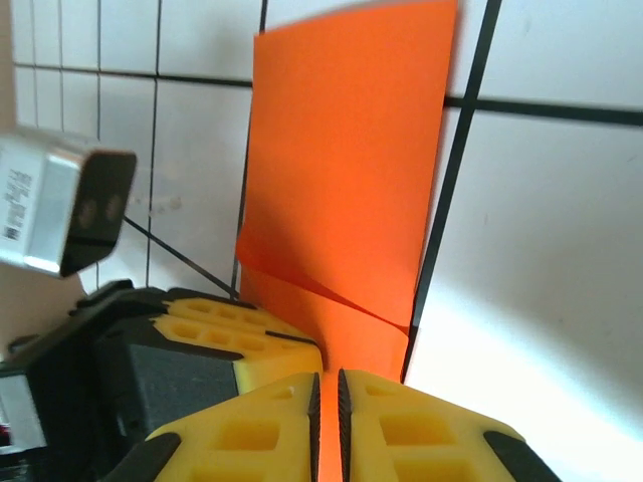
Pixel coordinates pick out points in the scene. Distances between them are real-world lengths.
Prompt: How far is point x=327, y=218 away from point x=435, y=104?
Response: About 0.057 m

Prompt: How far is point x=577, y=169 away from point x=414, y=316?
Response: About 0.063 m

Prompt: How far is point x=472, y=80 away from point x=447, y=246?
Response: About 0.048 m

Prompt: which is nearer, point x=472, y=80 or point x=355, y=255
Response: Point x=472, y=80

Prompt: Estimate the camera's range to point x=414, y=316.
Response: About 0.130 m

